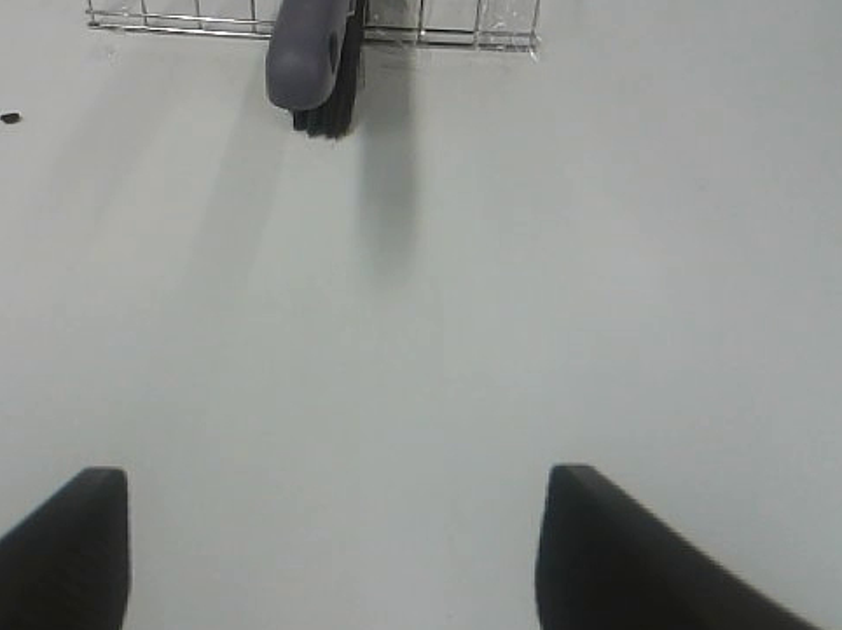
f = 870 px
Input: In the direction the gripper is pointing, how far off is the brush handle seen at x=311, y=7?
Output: About 27.6 centimetres.
